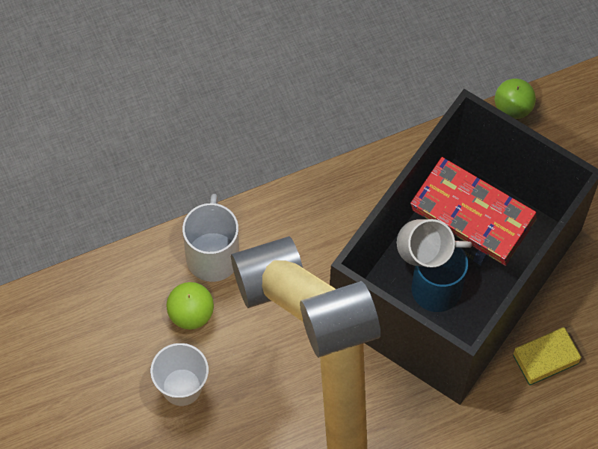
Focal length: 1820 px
Measure the straight-line distance from the surface at column 401, row 389 to the box @ column 474, row 211. In m, please. Round it.
=> 0.3
Give me the depth of the box @ column 474, row 211. In m, please. Round it.
=> 2.9
What's the camera depth reading for the mug @ column 427, row 242 in m? Round it.
=> 2.9
The cup @ column 179, row 373 is how far from the surface at column 531, row 201 in m? Round it.
=> 0.7
distance from camera to the sponge @ column 546, row 356 in m? Round it.
=> 2.9
Estimate how far from the lens the cup @ column 179, row 373 is. In m, please. Round it.
=> 2.9
Looking at this photo, what's the depth of the surface at column 193, row 260 in m? Round it.
=> 3.0
